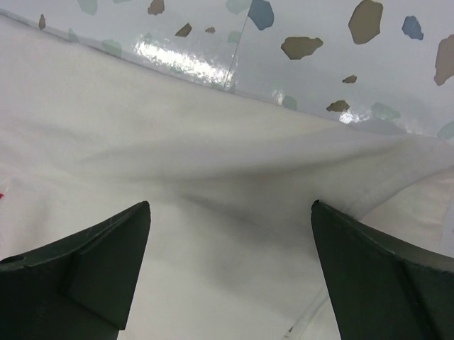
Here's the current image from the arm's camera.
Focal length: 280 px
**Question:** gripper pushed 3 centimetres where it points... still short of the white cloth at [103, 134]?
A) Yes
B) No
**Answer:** A

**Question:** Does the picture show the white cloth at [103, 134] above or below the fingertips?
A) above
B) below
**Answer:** A

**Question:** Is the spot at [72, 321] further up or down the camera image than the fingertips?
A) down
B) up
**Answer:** A

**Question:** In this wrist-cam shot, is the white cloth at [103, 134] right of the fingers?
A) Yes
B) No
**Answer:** B

